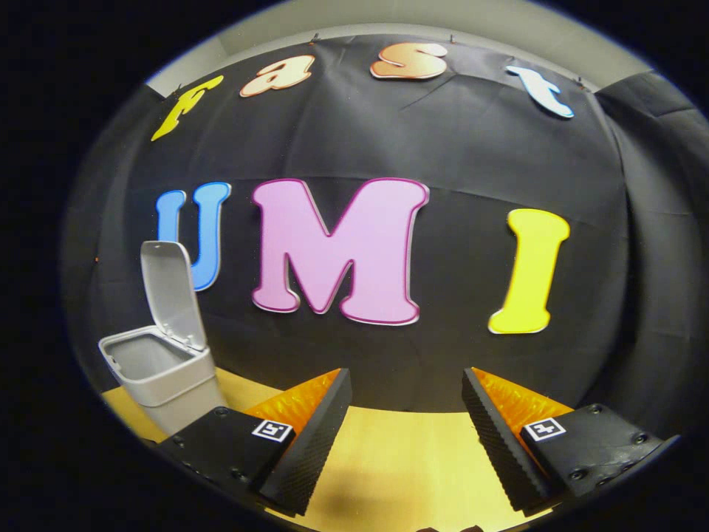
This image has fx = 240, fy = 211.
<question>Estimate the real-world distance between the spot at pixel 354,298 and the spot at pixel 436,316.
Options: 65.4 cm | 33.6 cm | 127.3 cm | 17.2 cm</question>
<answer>17.2 cm</answer>
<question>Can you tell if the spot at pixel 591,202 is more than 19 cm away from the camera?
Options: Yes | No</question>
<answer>Yes</answer>
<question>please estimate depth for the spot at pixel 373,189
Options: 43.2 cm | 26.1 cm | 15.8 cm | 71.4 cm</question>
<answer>43.2 cm</answer>
